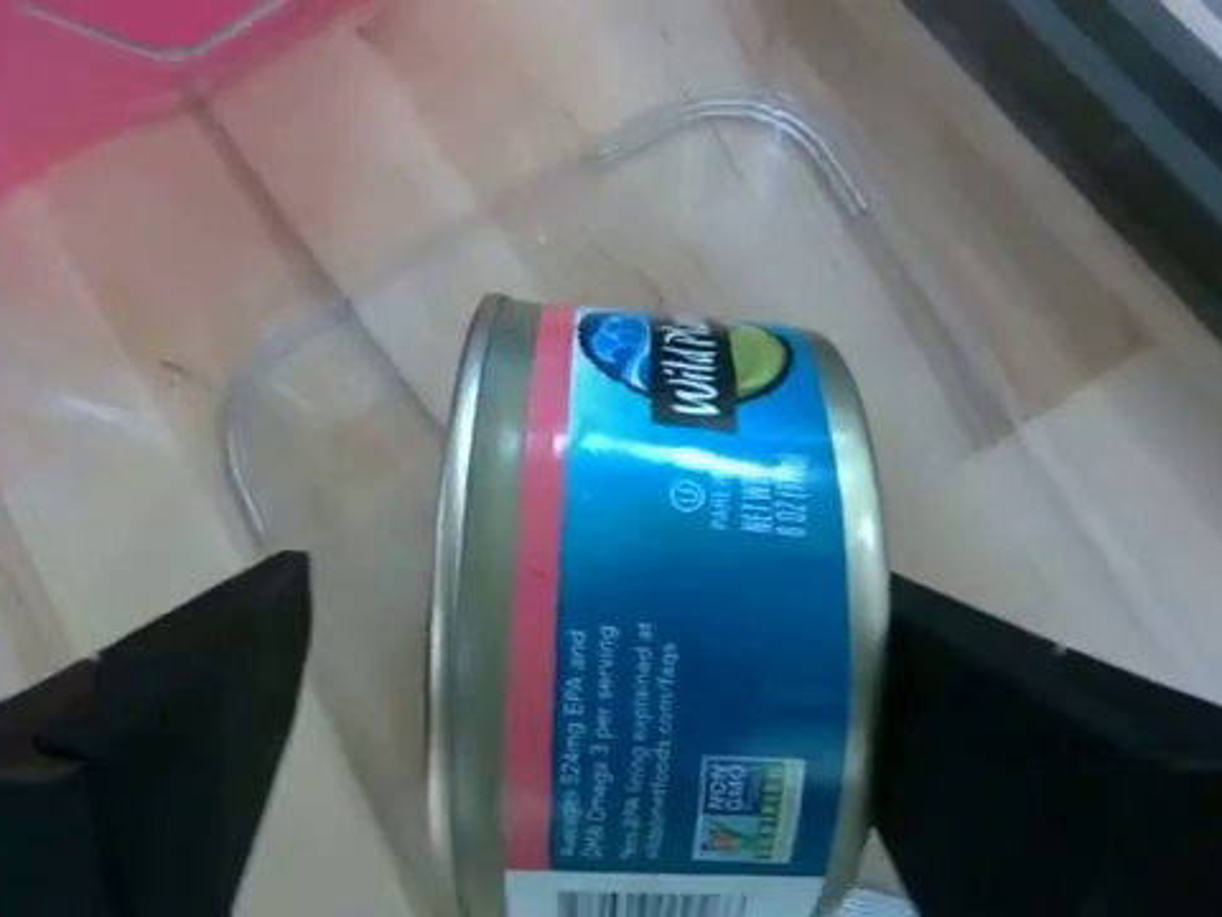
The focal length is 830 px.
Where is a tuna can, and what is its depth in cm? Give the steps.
Location: (663, 599)
Endpoints: (431, 602), (883, 632)
Size in pixels = sqrt((883 - 431)^2 + (632 - 602)^2) = 453 px
True size ≈ 4.5 cm
Depth = focal length * true size / size in pixels = 830 * 4.5 / 453 = 8.2 cm
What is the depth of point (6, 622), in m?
0.188
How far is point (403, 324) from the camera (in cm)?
18.1
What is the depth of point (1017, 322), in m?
0.156
